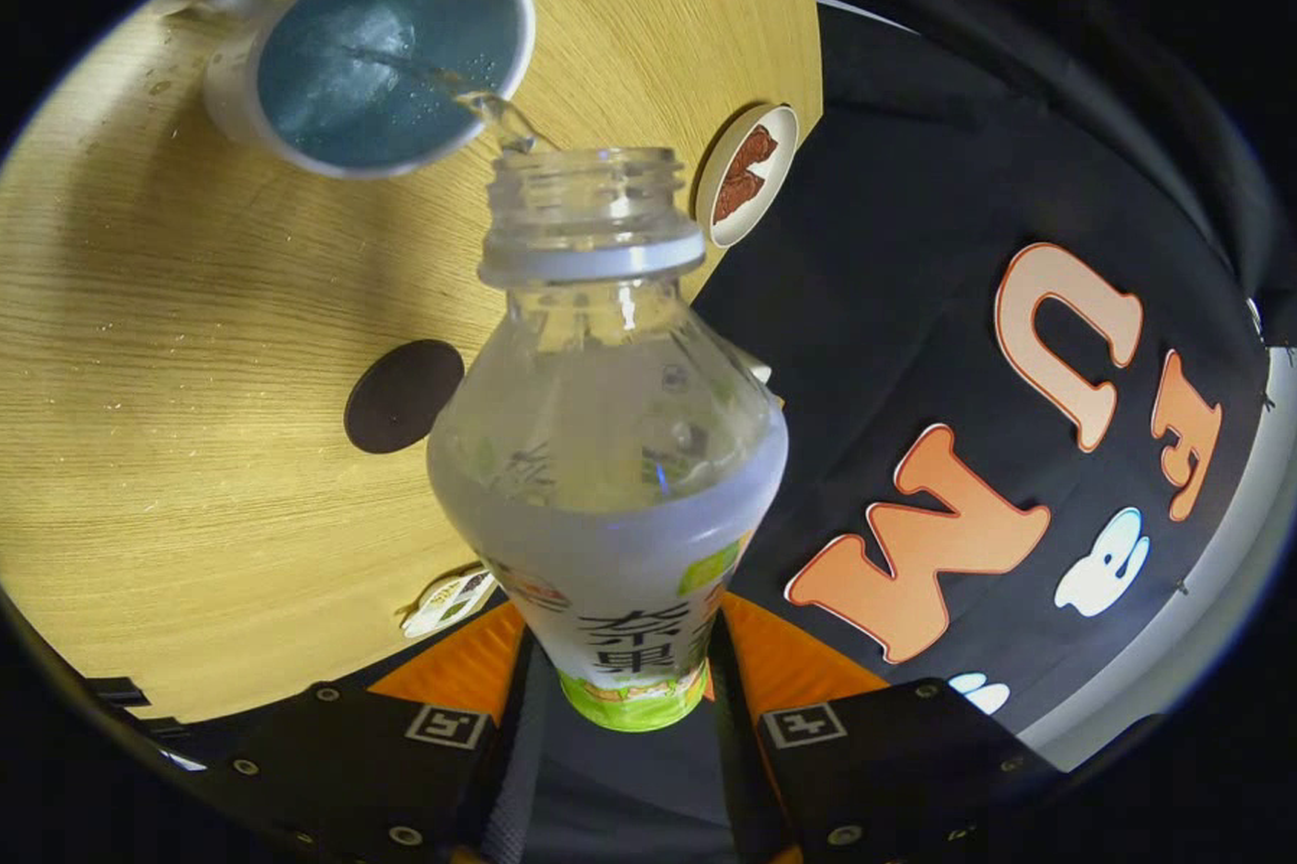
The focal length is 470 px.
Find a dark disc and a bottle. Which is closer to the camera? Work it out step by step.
Dark disc: at (400, 394), depth ~ 34.9 cm
Bottle: at (608, 468), depth ~ 6.6 cm
Depths: 6.6 < 34.9
Closer: bottle
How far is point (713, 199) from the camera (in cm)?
43.5
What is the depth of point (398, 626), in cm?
59.5
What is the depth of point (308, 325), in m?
0.240
